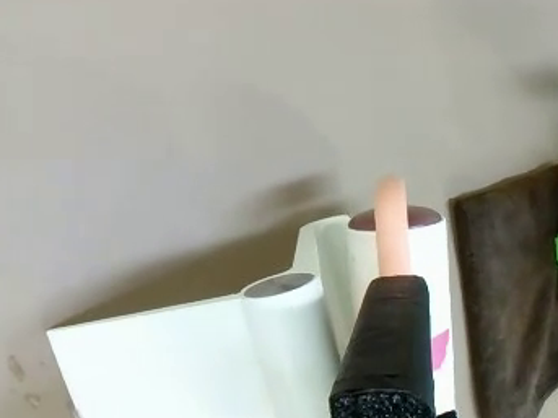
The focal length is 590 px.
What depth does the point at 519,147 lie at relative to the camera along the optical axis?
37.2 cm

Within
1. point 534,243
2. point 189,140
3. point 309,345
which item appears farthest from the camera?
point 534,243

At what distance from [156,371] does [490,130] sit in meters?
0.258

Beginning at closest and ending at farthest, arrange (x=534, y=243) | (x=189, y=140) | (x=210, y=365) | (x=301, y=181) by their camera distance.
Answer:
(x=210, y=365)
(x=189, y=140)
(x=301, y=181)
(x=534, y=243)

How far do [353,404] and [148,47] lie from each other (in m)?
0.187

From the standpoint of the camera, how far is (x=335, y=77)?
292mm

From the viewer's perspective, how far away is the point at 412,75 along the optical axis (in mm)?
320

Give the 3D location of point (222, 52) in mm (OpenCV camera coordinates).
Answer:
(-26, -70, 259)

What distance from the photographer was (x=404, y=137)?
1.036 ft

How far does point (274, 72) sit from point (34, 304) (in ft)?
0.483

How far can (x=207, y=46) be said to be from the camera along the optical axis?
25.5 centimetres

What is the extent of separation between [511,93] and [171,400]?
295 millimetres

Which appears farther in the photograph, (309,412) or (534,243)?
(534,243)

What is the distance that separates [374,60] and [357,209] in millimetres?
80

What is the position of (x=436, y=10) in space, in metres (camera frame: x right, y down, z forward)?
(0.091, -0.121, 0.333)

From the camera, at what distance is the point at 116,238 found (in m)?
0.231

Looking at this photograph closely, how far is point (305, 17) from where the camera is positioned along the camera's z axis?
0.283 metres

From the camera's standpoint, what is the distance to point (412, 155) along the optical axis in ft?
1.045

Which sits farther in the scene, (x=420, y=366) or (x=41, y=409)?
(x=41, y=409)

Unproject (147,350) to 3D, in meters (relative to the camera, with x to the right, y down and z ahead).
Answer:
(-0.047, 0.049, 0.203)

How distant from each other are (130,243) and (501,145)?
0.804ft

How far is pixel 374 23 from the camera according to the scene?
1.006ft
